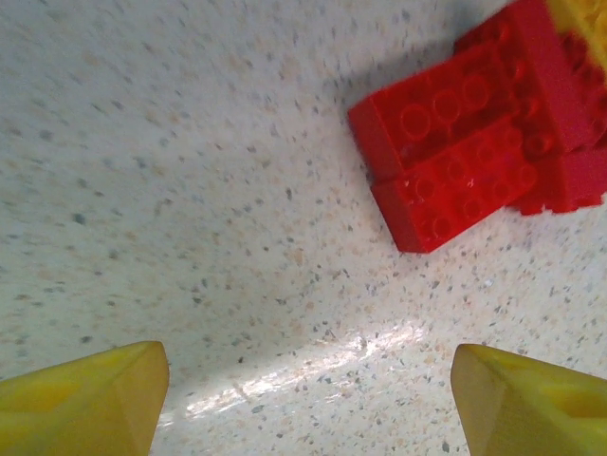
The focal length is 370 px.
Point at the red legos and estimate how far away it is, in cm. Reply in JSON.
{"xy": [455, 157], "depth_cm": 14.3}
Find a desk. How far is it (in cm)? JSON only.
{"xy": [190, 190], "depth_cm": 13.3}
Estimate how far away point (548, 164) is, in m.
0.152
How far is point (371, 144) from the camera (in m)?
0.144
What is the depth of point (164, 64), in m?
0.131
